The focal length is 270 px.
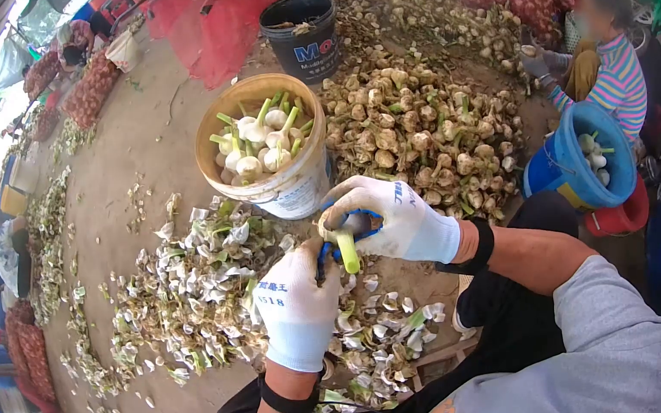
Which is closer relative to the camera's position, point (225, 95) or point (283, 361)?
point (283, 361)

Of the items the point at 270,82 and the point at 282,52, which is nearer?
the point at 270,82

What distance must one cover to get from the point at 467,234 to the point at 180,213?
1066mm

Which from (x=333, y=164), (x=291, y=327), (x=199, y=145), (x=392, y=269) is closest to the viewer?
(x=291, y=327)

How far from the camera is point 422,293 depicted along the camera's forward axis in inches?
30.25

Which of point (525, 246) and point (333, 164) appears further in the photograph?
point (333, 164)

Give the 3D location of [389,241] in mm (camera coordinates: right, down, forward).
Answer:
(63, 38, 278)

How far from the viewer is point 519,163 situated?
35.50 inches

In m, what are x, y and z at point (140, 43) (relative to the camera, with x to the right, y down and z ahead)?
(-1.734, -1.442, 1.581)

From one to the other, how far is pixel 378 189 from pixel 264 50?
50.59 inches

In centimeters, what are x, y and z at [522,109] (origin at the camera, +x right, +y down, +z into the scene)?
(90.8, -46.9, 96.2)

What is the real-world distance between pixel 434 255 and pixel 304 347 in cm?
17.6

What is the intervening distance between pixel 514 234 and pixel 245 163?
1.629 feet

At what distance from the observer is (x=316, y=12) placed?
2.991 feet

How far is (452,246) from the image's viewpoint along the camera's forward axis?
0.909 ft

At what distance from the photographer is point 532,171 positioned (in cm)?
73.5

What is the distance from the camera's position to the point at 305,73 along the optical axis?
974 mm

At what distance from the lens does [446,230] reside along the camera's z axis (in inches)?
11.01

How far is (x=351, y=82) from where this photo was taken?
0.903 meters

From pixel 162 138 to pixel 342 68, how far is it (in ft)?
3.126

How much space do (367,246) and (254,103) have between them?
0.597 metres

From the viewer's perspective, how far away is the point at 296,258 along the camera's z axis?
0.861 feet

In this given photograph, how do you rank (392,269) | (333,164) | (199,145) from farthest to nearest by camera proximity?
(333,164)
(392,269)
(199,145)
